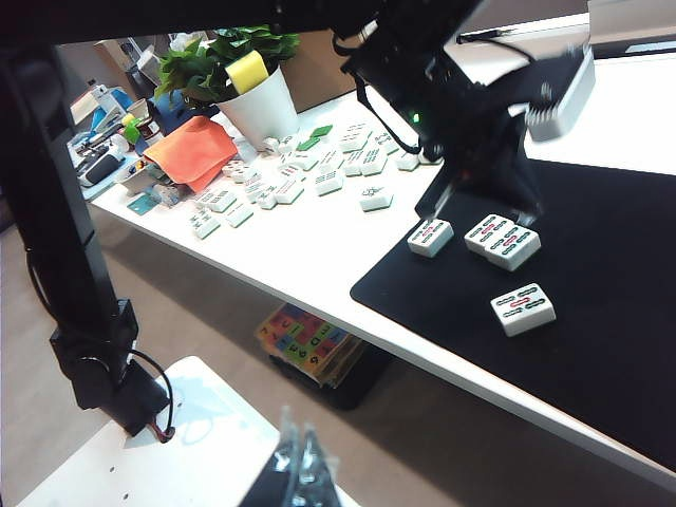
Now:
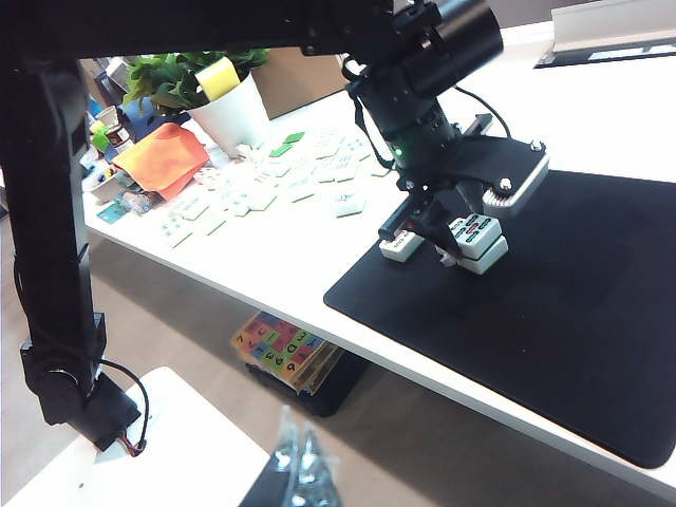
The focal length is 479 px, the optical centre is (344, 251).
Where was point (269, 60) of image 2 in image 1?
[297, 53]
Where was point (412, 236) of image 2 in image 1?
[442, 229]
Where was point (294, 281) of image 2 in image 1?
[320, 274]
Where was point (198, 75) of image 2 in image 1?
[227, 68]
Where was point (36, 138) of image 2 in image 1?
moved
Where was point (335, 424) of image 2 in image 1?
[357, 418]
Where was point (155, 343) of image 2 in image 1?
[182, 333]
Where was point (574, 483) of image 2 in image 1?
[600, 485]
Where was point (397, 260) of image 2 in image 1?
[425, 255]
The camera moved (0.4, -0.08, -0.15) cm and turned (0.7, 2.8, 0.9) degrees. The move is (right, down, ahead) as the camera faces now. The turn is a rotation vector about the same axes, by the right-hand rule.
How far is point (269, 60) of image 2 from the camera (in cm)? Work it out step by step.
Same point in image 1: (297, 53)
Lens distortion: small
With the camera's turn undone = (297, 53) rotated by (-0.7, -2.8, -0.9) degrees = (270, 60)
Shift in x = 270 - 269 = 1 px, too small to triangulate
Estimated depth ~ 104.3 cm
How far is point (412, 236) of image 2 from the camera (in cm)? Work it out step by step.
Same point in image 1: (442, 229)
Lens distortion: small
With the camera's turn undone = (442, 229) rotated by (-0.7, -2.8, -0.9) degrees = (417, 234)
Shift in x = 417 - 412 = 5 px, too small to triangulate
Estimated depth ~ 55.3 cm
